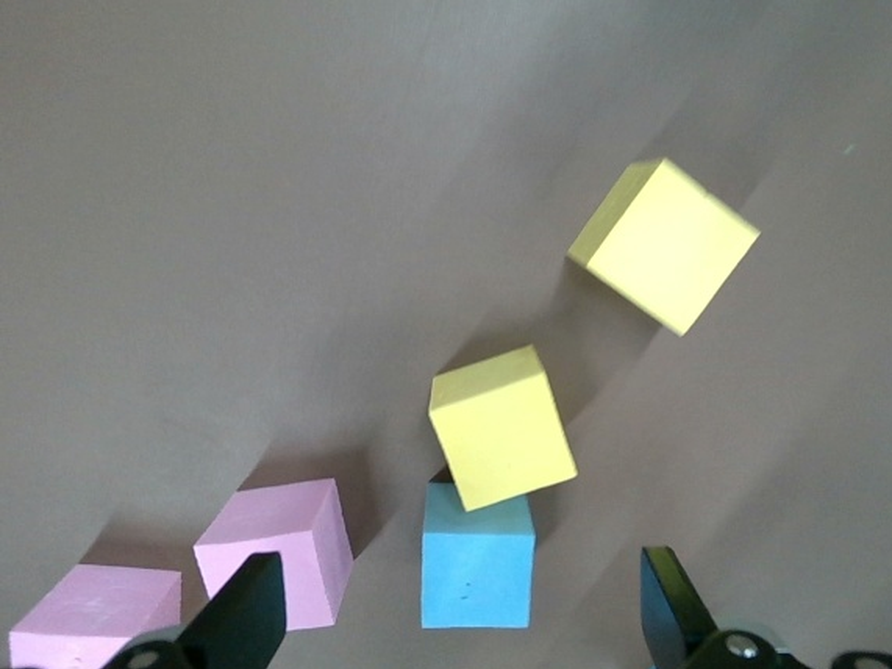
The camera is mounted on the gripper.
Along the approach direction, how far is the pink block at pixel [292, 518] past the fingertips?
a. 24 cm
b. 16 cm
b.
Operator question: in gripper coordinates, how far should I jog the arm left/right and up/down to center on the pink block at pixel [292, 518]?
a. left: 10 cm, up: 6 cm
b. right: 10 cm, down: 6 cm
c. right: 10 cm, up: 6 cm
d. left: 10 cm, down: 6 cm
d.
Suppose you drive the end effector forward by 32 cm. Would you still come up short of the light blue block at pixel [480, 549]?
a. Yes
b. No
b.
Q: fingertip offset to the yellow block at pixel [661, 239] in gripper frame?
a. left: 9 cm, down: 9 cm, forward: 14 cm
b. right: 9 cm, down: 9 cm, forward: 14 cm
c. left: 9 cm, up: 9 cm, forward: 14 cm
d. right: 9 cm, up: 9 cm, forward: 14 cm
d.
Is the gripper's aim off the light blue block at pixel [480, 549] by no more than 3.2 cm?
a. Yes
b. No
b.
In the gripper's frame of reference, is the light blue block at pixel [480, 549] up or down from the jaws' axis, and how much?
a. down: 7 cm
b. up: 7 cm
a.
